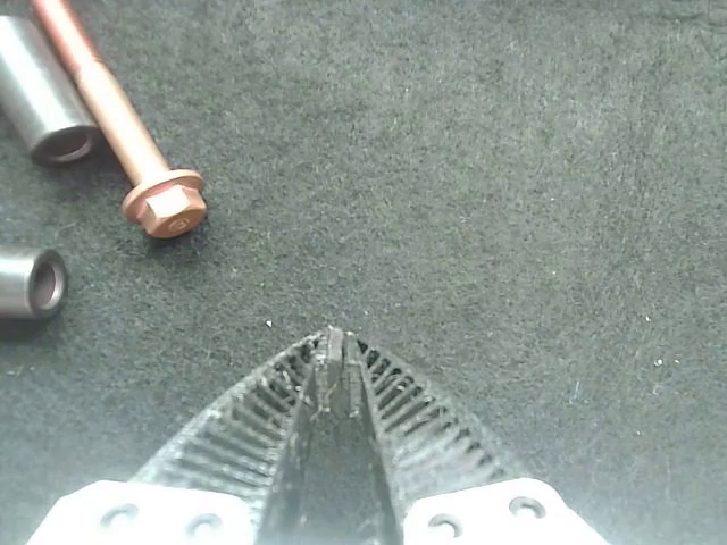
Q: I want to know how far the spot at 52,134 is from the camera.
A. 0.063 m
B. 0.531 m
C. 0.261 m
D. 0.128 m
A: D.
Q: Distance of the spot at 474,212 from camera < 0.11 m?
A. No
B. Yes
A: A.
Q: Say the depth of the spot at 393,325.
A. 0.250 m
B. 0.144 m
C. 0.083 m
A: B.
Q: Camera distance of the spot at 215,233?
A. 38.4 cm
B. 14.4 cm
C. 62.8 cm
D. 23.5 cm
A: B.
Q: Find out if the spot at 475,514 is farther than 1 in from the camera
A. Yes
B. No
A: A.
